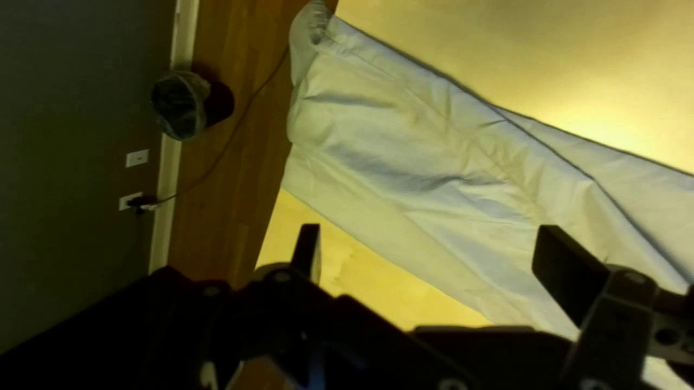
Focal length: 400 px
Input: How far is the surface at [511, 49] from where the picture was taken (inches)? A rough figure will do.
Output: 15 in
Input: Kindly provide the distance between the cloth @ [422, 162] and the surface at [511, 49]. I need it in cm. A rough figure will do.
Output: 14 cm
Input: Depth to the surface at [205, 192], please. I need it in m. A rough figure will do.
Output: 2.19 m
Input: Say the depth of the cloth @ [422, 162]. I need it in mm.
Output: 436 mm
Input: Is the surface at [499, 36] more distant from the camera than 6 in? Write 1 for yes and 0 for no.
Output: 1
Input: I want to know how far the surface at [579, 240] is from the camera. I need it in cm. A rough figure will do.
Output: 39 cm
